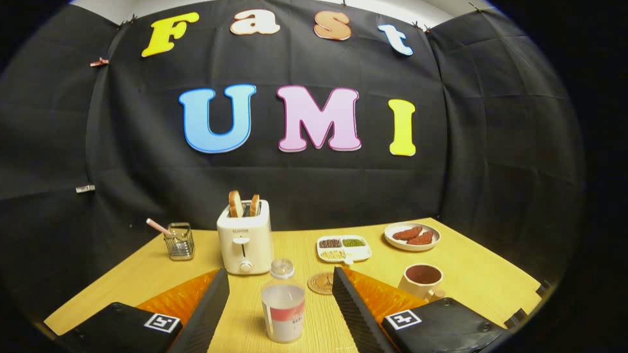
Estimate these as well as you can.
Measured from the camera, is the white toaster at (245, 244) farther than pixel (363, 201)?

no

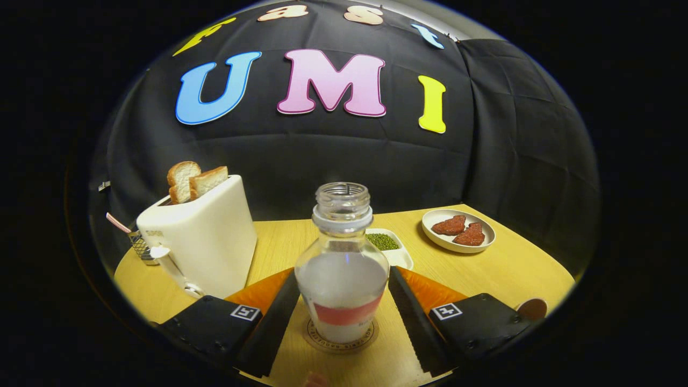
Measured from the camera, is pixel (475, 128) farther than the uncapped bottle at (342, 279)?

yes

